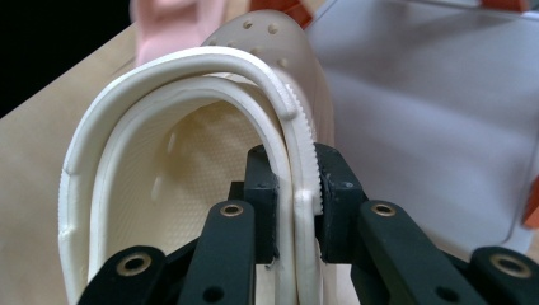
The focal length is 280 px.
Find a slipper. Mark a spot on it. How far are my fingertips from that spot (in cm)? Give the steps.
Where the fingertips would meet: at (290, 168), depth: about 11.2 cm
Slipper: at (214, 99), depth: about 9.4 cm
Ahead = object depth - fingertip depth = 9.4 - 11.2 = -1.8 cm
Right of the fingertips: about -2.7 cm
Down from the fingertips: about -2.4 cm
Distance = sqrt(ahead^2 + right^2 + down^2) = sqrt((-1.8)^2 + (-2.7)^2 + (-2.4)^2) = 4.0 cm
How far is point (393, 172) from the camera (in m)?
0.20
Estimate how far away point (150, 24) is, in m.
0.33
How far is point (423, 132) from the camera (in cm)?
21.6
